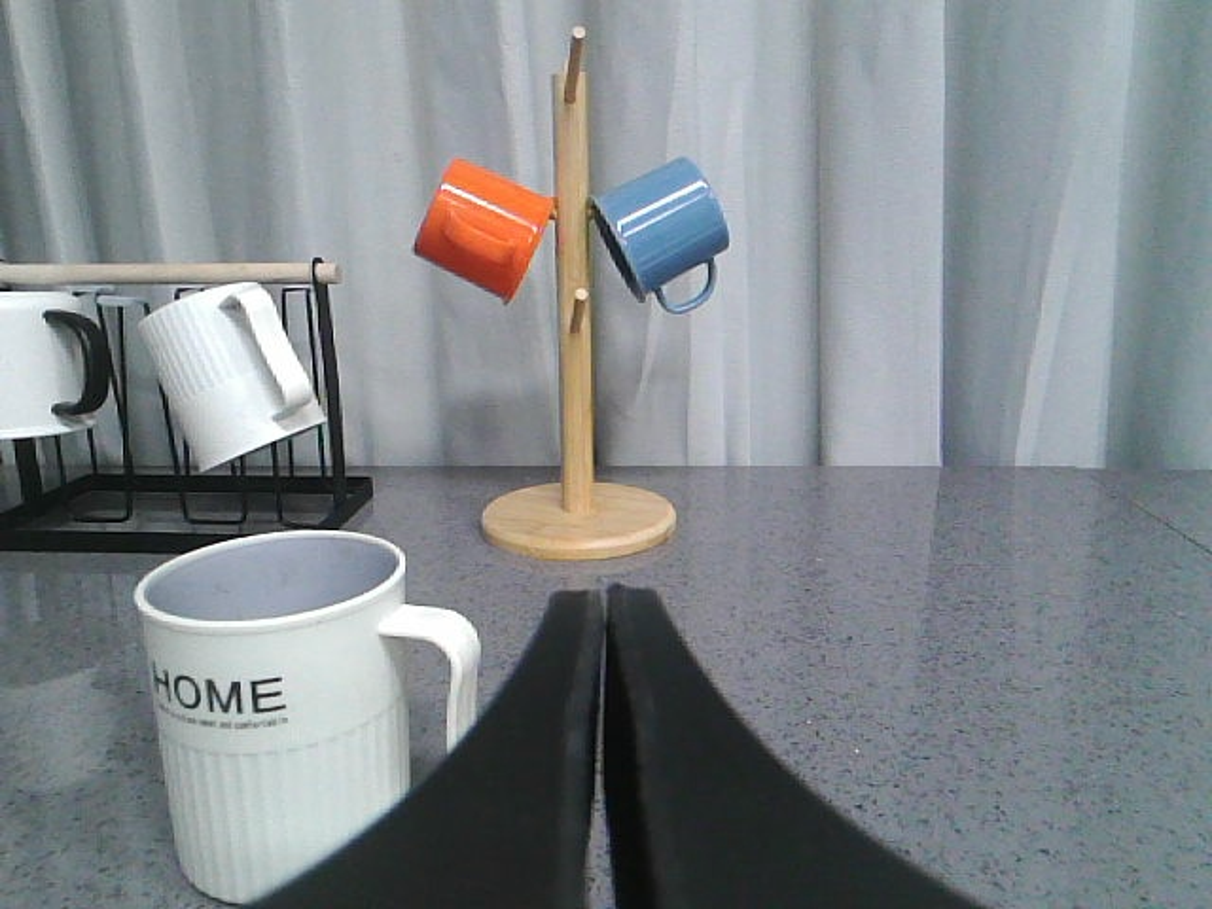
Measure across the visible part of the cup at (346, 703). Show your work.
Actual size ≈ 9.6 cm
Edges: (160, 734), (477, 682)
Size in pixels = √((477 - 160)² + (734 - 682)²) = 321 px
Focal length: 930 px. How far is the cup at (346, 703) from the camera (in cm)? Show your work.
Distance = focal length · actual size / size in pixels = 930 · 9.6 / 321 = 27.8 cm
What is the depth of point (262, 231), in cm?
76.3
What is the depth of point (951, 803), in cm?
34.2
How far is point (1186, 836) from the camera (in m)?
0.323
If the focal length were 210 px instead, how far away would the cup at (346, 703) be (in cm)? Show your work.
Distance = focal length · actual size / size in pixels = 210 · 9.6 / 321 = 6.3 cm
